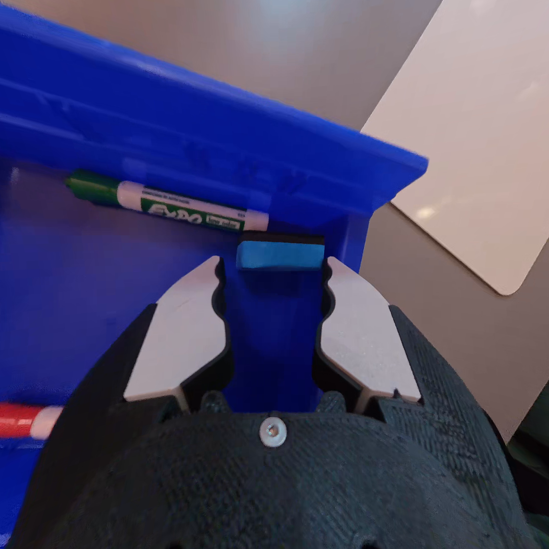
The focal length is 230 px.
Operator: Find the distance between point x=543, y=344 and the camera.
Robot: 25.7 cm
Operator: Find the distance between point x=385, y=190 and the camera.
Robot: 10.9 cm
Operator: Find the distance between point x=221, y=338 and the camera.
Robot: 7.6 cm
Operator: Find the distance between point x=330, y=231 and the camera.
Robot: 15.8 cm
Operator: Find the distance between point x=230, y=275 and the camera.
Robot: 17.5 cm
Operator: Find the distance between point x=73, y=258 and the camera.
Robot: 15.0 cm
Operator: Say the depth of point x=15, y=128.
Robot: 10.4 cm
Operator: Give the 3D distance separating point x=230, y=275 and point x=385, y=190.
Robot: 11.6 cm
